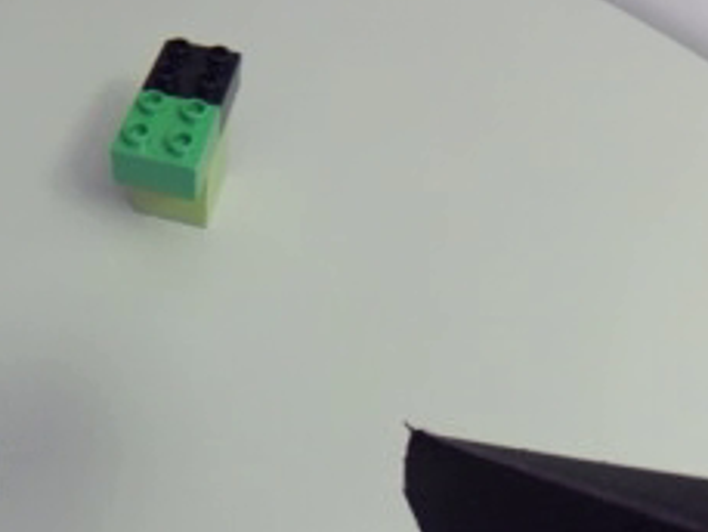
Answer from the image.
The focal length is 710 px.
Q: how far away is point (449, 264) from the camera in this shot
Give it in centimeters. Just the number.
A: 30.0
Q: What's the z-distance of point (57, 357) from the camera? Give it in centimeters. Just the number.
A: 24.4
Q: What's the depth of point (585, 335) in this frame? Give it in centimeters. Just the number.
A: 29.5
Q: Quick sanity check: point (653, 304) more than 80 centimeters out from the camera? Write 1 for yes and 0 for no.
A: 0
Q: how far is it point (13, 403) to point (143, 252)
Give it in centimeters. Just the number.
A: 8.1
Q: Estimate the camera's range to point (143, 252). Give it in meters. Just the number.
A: 0.276
